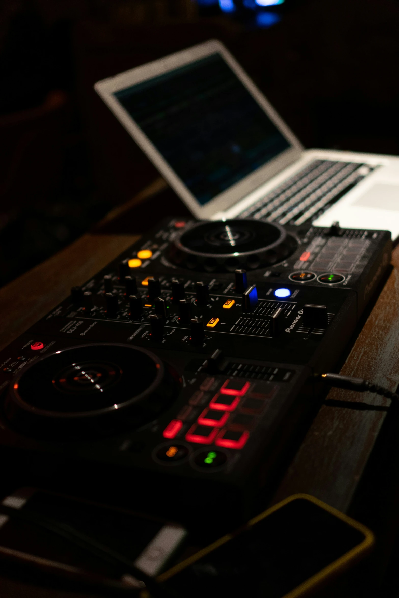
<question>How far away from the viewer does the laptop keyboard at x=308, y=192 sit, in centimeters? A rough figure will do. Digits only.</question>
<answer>104</answer>
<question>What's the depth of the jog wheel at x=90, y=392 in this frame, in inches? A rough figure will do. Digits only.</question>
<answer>27</answer>
